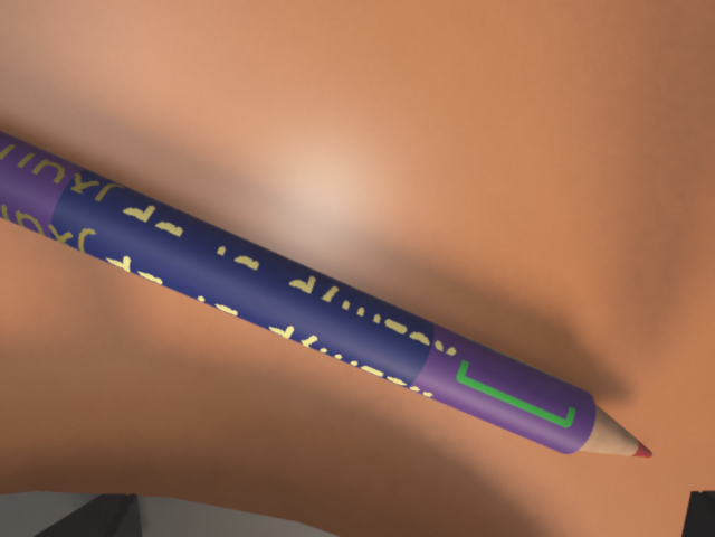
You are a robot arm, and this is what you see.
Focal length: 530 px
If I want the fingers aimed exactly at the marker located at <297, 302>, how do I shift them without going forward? 0.7 inches left, 1.4 inches up.
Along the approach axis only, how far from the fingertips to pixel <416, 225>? About 0.7 inches.
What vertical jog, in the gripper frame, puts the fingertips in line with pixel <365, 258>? 1.5 inches up.
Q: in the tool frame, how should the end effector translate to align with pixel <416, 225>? 0.0 inches right, 1.7 inches up.
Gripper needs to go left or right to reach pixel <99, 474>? Left.
